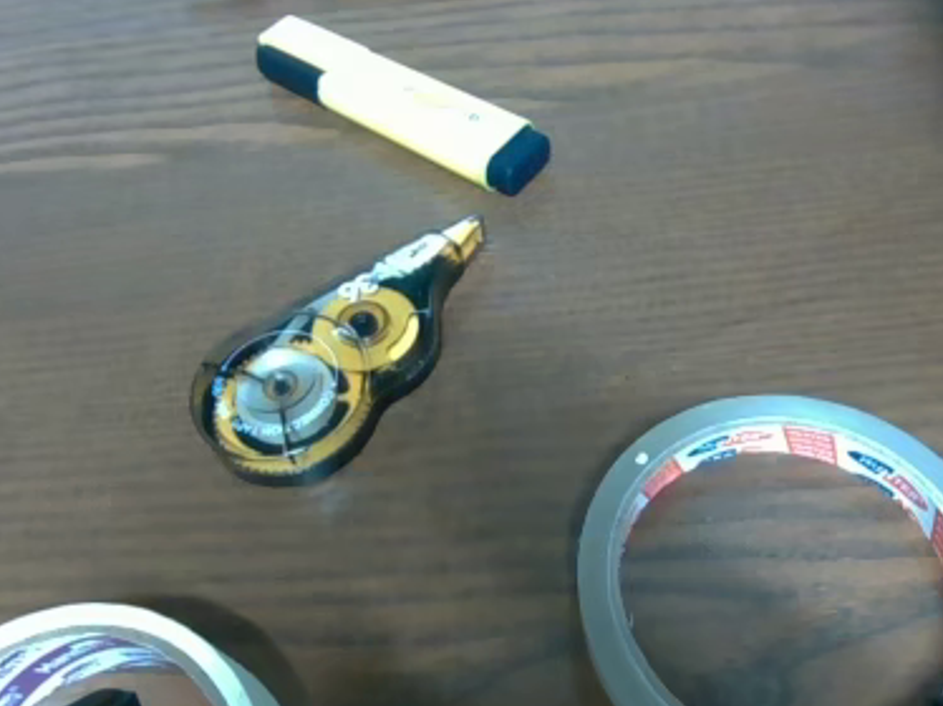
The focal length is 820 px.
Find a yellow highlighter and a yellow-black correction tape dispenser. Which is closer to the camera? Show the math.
Yellow highlighter: at (445, 122), depth ≈ 25.9 cm
Yellow-black correction tape dispenser: at (298, 381), depth ≈ 21.5 cm
Depths: 21.5 < 25.9
Closer: yellow-black correction tape dispenser
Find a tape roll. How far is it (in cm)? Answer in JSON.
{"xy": [792, 424], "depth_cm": 20.0}
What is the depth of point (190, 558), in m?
0.205
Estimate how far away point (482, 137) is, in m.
0.254
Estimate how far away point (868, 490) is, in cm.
19.9
